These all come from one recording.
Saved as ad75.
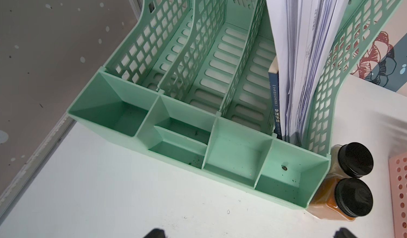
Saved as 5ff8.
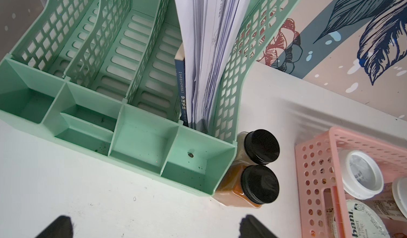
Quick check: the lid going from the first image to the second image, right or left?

Left

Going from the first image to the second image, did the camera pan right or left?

Right

